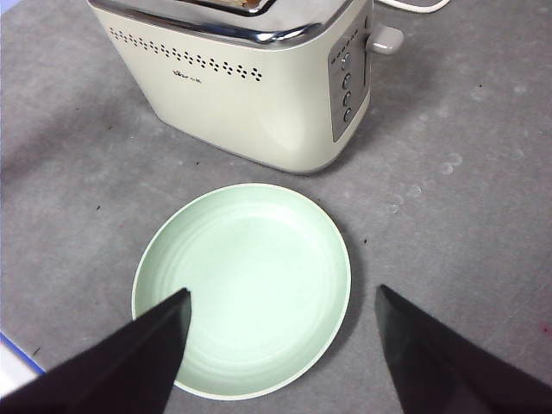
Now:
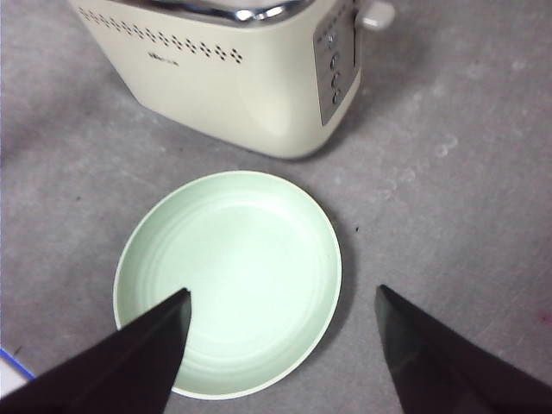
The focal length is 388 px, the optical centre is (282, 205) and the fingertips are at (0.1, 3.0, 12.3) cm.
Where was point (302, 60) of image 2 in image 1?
[316, 80]
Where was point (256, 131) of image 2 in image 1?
[270, 146]
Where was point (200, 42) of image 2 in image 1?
[223, 61]
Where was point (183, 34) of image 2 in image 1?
[207, 53]
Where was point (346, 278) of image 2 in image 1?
[354, 287]
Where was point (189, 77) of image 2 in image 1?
[210, 94]
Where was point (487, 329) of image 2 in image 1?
[491, 339]
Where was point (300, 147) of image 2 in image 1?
[312, 162]
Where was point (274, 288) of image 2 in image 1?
[284, 296]
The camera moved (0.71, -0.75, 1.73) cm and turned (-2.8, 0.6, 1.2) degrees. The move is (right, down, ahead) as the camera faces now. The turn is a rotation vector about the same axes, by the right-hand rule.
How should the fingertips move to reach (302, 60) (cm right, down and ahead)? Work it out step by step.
In image 1: (316, 80)
Lens distortion: small
With the camera's turn undone = (316, 80) rotated by (2.8, -0.6, -1.2) degrees = (310, 58)
Disparity in x = 310 - 302 = 8 px, too small to triangulate
Depth by eye ~ 28.6 cm
Right of the camera = (x - centre x) * depth / focal length = (302 - 282) * 28.6 / 388 = 1.5 cm
Down from the camera = (y - centre y) * depth / focal length = (60 - 205) * 28.6 / 388 = -10.7 cm
From the fingertips = (right, down, depth) - fingertips = (1.5, -10.7, 28.6) - (0.1, 3.0, 12.3) = (1.4, -13.7, 16.3) cm
Between the fingers? no
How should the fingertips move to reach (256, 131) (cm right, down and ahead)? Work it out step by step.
In image 1: (270, 146)
Lens distortion: small
With the camera's turn undone = (270, 146) rotated by (2.8, -0.6, -1.2) degrees = (264, 127)
Disparity in x = 264 - 256 = 8 px, too small to triangulate
Depth by eye ~ 36.1 cm
Right of the camera = (x - centre x) * depth / focal length = (256 - 282) * 36.1 / 388 = -2.4 cm
Down from the camera = (y - centre y) * depth / focal length = (131 - 205) * 36.1 / 388 = -6.9 cm
From the fingertips = (right, down, depth) - fingertips = (-2.4, -6.9, 36.1) - (0.1, 3.0, 12.3) = (-2.5, -9.9, 23.8) cm
Between the fingers? no
